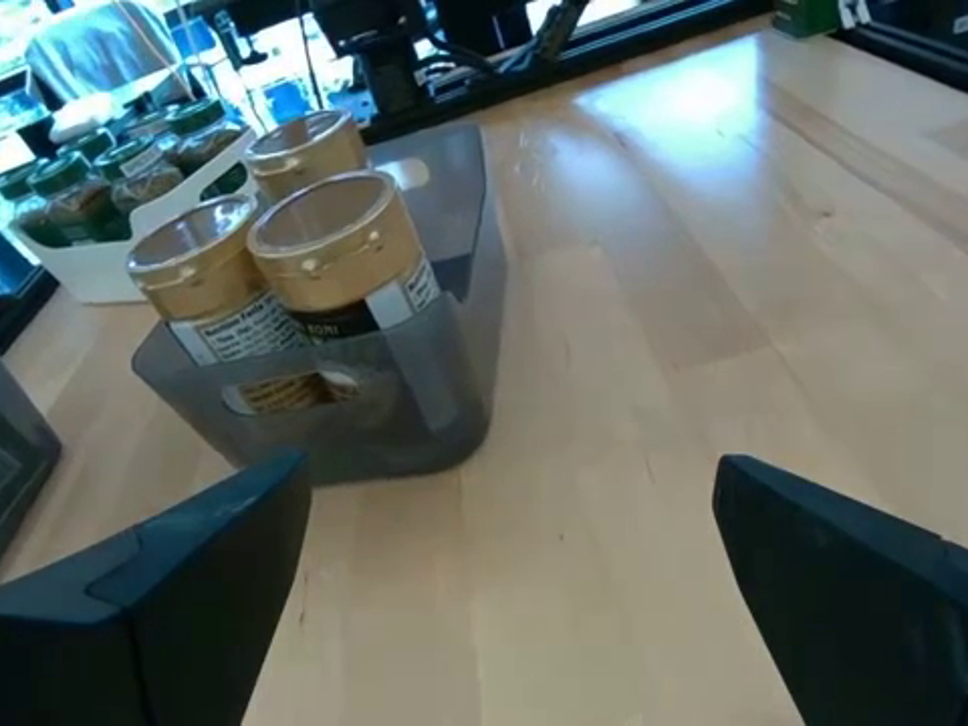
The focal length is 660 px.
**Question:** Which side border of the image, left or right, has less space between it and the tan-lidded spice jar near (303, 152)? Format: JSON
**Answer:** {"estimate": "left"}

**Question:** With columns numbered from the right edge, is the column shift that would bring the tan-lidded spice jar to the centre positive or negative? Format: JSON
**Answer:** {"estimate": "negative"}

